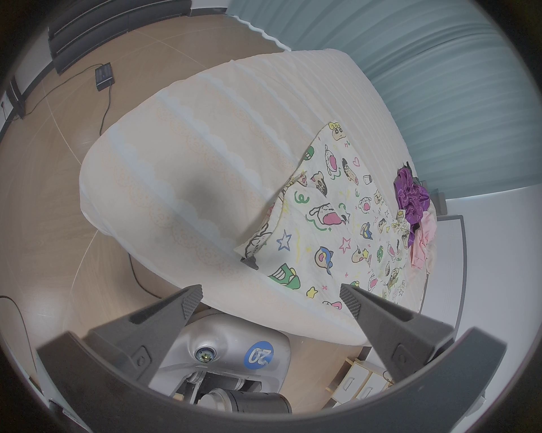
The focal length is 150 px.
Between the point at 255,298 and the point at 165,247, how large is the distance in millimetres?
112

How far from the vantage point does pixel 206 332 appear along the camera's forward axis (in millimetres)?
277

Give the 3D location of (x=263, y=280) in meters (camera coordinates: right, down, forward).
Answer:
(-0.007, 0.073, 0.160)

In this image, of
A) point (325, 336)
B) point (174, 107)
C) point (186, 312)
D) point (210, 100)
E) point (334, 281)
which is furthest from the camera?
point (325, 336)

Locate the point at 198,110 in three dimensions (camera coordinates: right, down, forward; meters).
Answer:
(-0.087, -0.130, 0.144)

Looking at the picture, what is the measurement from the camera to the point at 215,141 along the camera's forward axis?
0.152 metres

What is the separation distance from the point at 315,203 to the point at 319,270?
0.091 metres

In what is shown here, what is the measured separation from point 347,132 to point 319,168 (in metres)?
0.190

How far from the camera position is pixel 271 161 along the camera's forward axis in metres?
0.186

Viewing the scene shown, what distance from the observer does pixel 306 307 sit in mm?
186

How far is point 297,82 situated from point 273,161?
240 millimetres

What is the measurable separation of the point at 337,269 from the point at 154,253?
0.789ft

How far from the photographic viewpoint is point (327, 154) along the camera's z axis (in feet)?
0.825

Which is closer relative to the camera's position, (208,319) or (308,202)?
(308,202)

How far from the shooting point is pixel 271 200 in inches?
7.04

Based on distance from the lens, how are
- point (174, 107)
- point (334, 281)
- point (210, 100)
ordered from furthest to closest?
1. point (334, 281)
2. point (210, 100)
3. point (174, 107)

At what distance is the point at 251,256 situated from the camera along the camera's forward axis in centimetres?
13.9

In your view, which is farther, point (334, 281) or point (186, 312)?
point (334, 281)

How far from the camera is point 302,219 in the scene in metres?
0.175

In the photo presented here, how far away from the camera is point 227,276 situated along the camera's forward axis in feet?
0.474

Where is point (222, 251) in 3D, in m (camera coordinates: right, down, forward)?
(-0.048, 0.036, 0.144)

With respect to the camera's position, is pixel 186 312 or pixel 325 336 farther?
pixel 325 336

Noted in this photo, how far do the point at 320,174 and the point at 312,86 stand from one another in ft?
0.824
